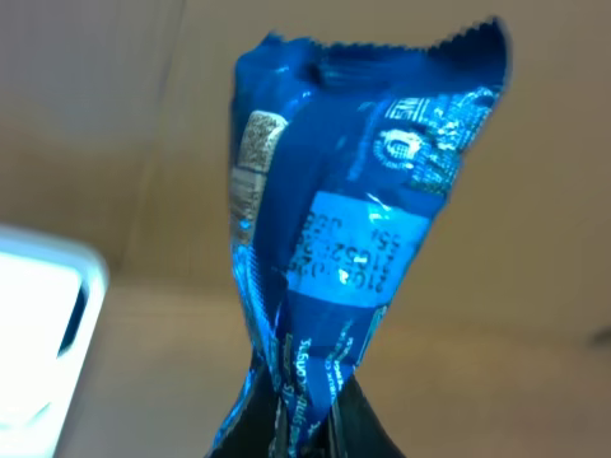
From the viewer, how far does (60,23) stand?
0.710ft

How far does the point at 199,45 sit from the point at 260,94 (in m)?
0.185

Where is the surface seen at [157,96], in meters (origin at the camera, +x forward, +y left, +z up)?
(0.254, 0.092, 0.082)

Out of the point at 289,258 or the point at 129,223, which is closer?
the point at 289,258

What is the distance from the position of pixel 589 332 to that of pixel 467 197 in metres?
0.413

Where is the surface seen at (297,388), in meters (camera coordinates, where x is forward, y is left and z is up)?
(0.069, 0.001, -0.027)

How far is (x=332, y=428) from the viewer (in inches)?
2.64

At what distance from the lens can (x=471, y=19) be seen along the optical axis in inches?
9.74

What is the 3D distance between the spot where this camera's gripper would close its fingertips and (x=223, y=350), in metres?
0.277

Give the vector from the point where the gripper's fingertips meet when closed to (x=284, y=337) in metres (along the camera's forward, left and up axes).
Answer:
(-0.024, 0.003, 0.016)

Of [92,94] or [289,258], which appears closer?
[289,258]

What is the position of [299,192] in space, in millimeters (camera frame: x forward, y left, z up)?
(70, 1, 6)

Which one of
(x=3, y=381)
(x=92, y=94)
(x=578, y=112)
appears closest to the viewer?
(x=3, y=381)

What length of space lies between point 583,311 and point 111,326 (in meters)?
0.597

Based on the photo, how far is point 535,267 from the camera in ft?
1.551

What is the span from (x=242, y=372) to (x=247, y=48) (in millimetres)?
251

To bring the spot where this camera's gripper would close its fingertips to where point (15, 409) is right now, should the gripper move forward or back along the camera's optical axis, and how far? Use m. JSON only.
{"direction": "forward", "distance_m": 0.116}

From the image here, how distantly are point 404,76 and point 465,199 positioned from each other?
323 mm

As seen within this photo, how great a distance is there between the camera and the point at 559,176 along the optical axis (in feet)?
1.203

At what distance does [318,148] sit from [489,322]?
53.7 cm

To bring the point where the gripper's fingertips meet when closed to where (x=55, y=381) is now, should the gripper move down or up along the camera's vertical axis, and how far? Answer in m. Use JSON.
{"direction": "down", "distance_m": 0.048}

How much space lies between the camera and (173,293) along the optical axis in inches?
14.57

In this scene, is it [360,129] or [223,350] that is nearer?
[360,129]

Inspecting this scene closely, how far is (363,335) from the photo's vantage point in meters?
0.072

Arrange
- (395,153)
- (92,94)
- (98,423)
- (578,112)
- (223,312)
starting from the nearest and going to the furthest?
(395,153)
(92,94)
(98,423)
(578,112)
(223,312)

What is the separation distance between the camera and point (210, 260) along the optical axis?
1.219 feet

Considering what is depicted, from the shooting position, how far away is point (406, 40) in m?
0.252
